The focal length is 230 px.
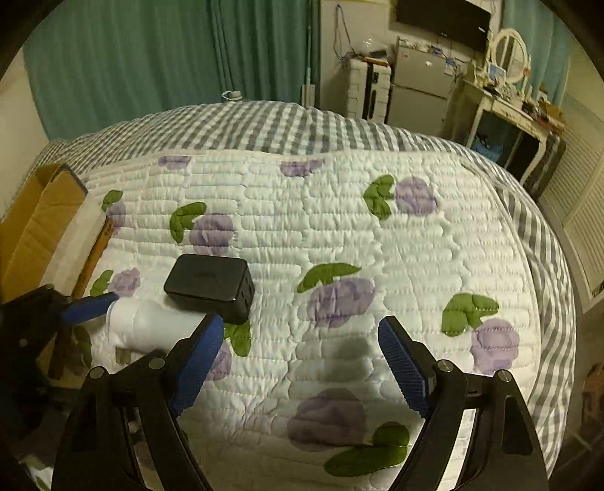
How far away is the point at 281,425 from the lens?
0.114m

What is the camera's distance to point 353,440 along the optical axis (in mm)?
89

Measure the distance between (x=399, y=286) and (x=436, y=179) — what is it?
0.126m

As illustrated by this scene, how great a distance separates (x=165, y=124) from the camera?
29.6 cm

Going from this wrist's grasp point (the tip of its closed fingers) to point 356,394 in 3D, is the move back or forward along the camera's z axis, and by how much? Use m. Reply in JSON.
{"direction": "back", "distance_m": 0.019}

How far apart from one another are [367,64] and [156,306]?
1.558m

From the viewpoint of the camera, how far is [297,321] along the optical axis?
16.5 centimetres

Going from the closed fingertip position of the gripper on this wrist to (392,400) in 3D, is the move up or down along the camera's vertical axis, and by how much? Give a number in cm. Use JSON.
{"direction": "down", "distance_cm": 4.2}

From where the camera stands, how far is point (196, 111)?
32.5cm

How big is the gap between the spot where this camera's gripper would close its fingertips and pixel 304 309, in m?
0.040

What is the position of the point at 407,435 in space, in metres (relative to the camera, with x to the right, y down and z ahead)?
(0.053, 0.092, 0.082)

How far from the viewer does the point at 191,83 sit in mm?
1276

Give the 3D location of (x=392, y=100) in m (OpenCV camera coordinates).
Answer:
(0.585, -0.995, 1.199)

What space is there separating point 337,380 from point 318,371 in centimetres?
1.5

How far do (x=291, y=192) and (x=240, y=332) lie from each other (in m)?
0.131

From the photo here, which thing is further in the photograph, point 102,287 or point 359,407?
point 102,287

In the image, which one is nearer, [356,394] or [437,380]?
[437,380]

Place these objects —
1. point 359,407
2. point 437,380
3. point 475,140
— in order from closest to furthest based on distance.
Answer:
point 437,380, point 359,407, point 475,140

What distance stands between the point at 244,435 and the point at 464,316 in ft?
0.552

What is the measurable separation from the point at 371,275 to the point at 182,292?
141 millimetres

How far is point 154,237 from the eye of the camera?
209mm

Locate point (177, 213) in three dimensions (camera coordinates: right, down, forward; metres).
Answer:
(-0.123, -0.039, 0.206)

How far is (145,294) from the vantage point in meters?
0.182

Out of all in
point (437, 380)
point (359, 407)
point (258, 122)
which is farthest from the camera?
point (258, 122)

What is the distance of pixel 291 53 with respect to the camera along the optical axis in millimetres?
1371

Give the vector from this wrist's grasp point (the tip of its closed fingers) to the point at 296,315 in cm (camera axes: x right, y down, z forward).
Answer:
(-0.5, 0.9, 4.0)
